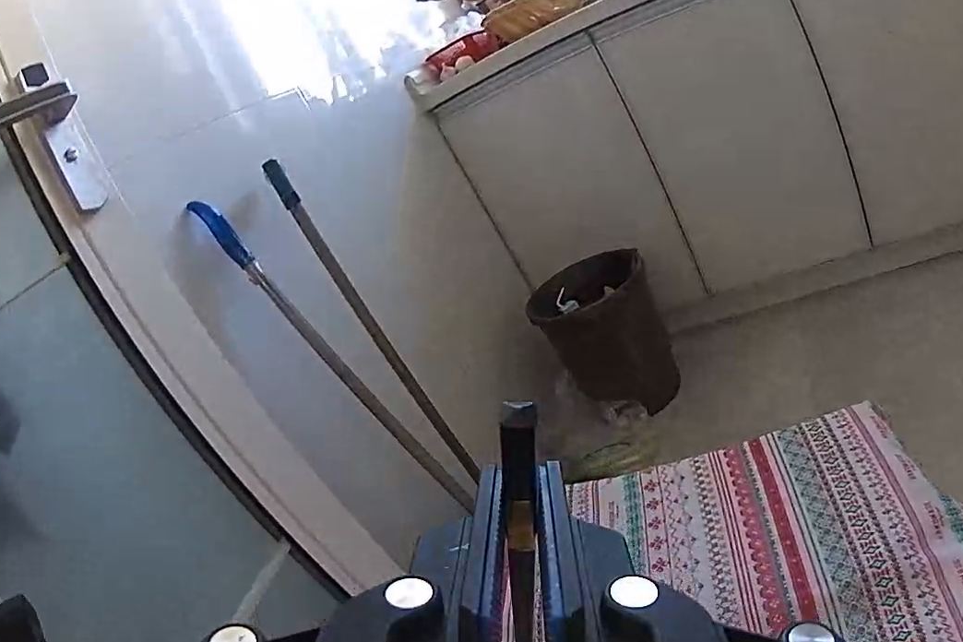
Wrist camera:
1. choose one, left or right: which side of the cloth @ (816, 517) is the dark bin @ (612, 343) on in the picture?
A. left
B. right
A
2. To put the dark bin @ (612, 343) at the cloth @ (816, 517), which way in the frame must it move? Choose up or down.
A. up
B. down
B
3. Is the width of the dark bin @ (612, 343) too great for fingers that open to 30 centimetres?
A. Yes
B. No
B
4. Choose farther or closer: relative to the camera, which way must the cloth @ (816, 517) move to reach the dark bin @ (612, 343)?
A. closer
B. farther
B
